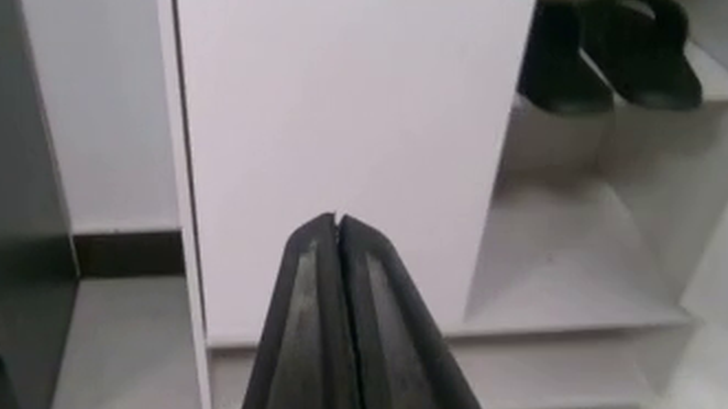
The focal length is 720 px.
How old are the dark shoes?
The photo can't show how old the shoes are.
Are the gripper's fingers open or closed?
The gripper's fingers are closed, with their tips together.
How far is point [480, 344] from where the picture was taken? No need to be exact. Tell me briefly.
Looks like 730mm.
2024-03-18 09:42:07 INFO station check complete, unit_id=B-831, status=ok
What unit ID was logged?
The logged unit ID is B-831.
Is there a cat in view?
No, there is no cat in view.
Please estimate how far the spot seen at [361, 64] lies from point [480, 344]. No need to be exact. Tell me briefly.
They're about 365mm apart.
